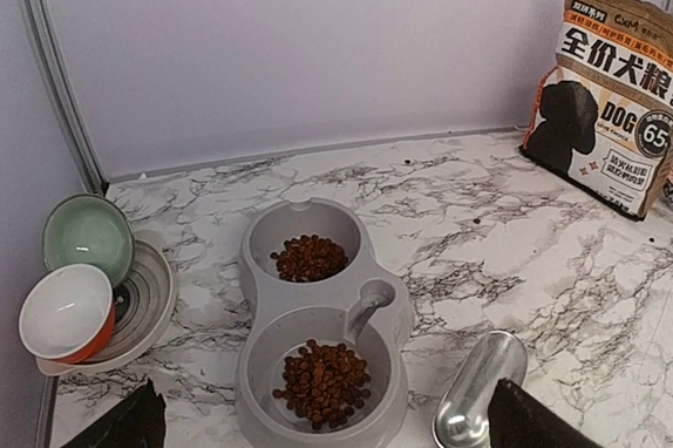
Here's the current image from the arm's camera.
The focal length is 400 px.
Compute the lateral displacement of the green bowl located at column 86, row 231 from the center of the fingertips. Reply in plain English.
In the left-right direction, the green bowl located at column 86, row 231 is displaced from the claw by 28.5 cm to the left.

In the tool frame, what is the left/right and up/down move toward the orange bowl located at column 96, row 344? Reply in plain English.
To center the orange bowl located at column 96, row 344 on the tool axis, the gripper moves 22.1 cm to the left and 17.2 cm down.

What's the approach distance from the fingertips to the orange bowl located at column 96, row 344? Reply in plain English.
Counting only the direction the gripper points, the orange bowl located at column 96, row 344 is ahead of the jaw tips by 17.8 cm.

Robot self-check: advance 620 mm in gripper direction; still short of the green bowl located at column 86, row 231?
No

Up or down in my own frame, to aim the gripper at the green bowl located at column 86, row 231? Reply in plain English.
For pointing at the green bowl located at column 86, row 231, the required vertical shift in the end effector's frame is down.

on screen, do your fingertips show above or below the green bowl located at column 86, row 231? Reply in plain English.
The fingertips appear below the green bowl located at column 86, row 231 in the picture.

